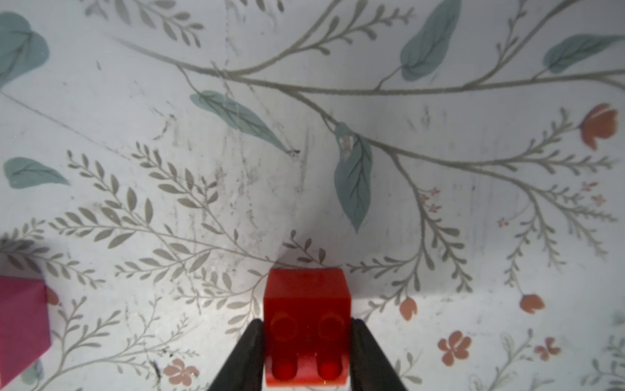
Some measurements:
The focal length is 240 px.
Looking through the camera, the small red brick at 307,301 is about 0.086 m away.
The distance from the camera to the spot at pixel 397,254 is 0.104 m.
Along the camera's viewing axis, the spot at pixel 40,193 is 0.093 m out.
